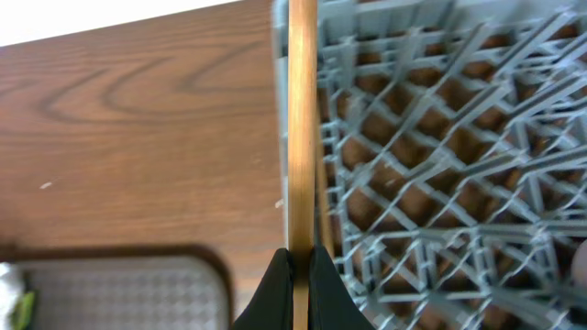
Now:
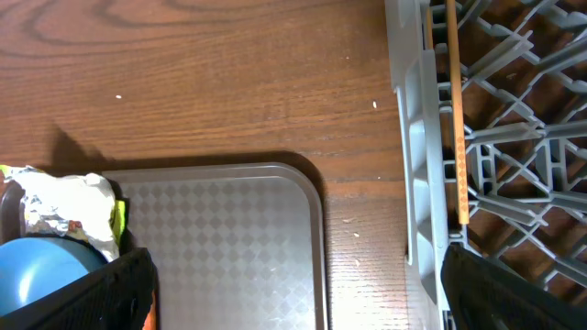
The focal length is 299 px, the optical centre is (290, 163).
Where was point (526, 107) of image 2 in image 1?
[400, 211]
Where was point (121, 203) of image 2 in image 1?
[30, 294]
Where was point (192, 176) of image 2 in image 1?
[107, 267]
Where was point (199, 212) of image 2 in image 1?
[109, 305]
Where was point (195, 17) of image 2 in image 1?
[129, 118]
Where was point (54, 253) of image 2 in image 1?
out of view
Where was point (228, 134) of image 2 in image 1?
[147, 226]
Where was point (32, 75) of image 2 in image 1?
out of view
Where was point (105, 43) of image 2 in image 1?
[43, 135]
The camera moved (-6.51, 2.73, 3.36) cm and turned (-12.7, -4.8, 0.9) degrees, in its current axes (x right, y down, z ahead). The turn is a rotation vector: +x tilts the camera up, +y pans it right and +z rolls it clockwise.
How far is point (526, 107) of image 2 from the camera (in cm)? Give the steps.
Match in image 1: (400, 211)
Lens distortion: small
Without the rotation = (400, 211) rotated by (12.7, 4.8, -0.9) degrees = (428, 143)
Parallax in x = 428 − 526 = -98 px
Pixels from centre = 428 − 290 = 138 px
Depth = (focal length × move right − pixels from centre × move ahead) / parallax = (299 × (-6.51) − 138 × 3.36) / (-98) = (-1946.49 − 463.68) / (-98) = -2410.17 / (-98) = 24.6 cm
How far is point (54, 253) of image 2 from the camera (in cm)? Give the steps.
Match in image 1: out of view, so can't triangulate
Depth by eye ≈ 35.4 cm
